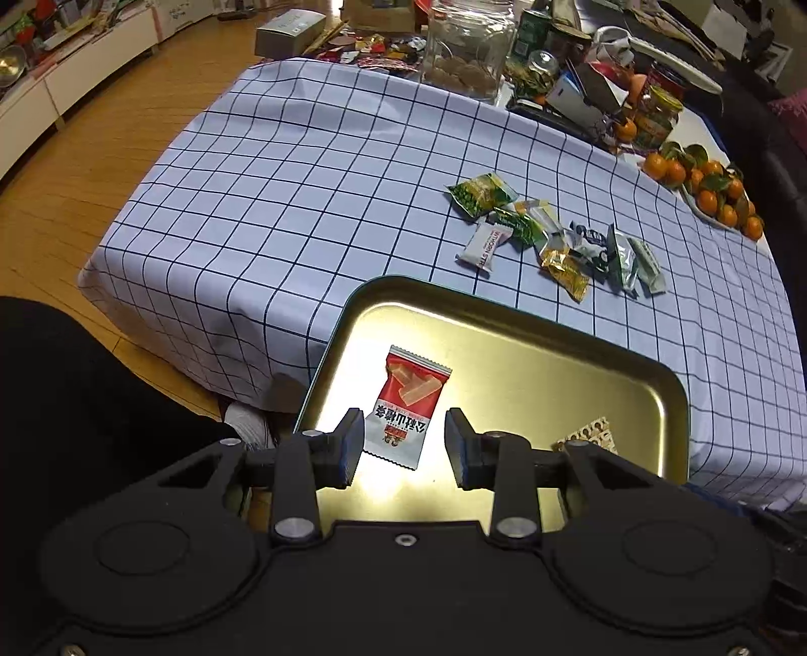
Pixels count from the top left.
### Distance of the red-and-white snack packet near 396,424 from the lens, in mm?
249 millimetres

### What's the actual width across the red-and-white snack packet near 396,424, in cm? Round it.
4 centimetres

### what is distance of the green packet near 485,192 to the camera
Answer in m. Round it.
0.36 metres

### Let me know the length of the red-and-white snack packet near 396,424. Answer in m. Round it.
0.08 metres

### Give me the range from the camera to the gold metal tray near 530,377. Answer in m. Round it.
0.28 metres

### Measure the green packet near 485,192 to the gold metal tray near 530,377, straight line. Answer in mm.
192 millimetres

